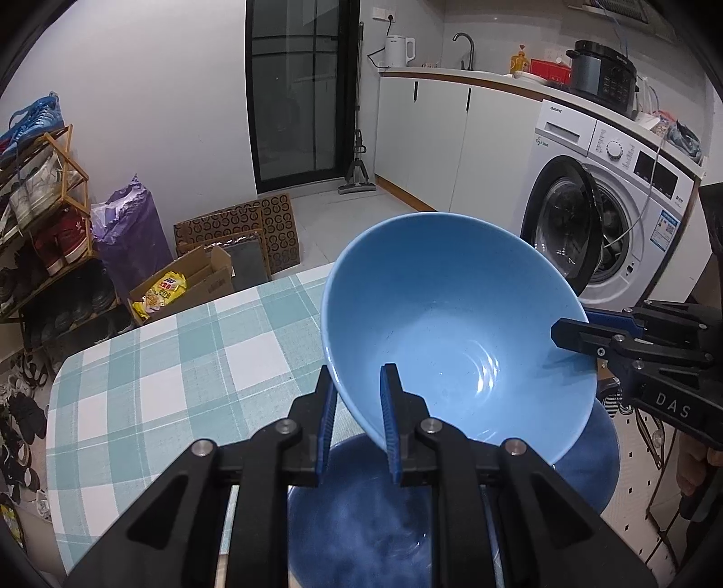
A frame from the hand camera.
Q1. What's the depth of the dark blue bowl at column 362, row 520 in this frame? Tell me briefly.
A1. Roughly 7.9in from the viewpoint.

Q2. Give me the depth of the large light blue bowl at column 457, row 326. Tell me briefly.
A2. Maybe 8.3in.

Q3. How far is point column 587, row 267 from where the picture was taken? Tell me briefly.
A3. Depth: 18.8in.

